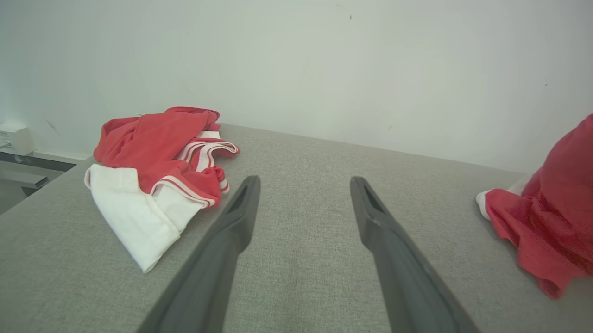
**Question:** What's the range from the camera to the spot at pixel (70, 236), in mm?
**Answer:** Estimated at 208 mm.

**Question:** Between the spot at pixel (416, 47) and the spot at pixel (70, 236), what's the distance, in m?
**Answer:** Around 0.727 m, point to point.

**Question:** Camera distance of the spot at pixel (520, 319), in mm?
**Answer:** It's roughly 195 mm from the lens.

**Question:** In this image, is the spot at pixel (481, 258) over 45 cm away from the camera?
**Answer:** No.

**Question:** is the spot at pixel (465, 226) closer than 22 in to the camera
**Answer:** Yes.

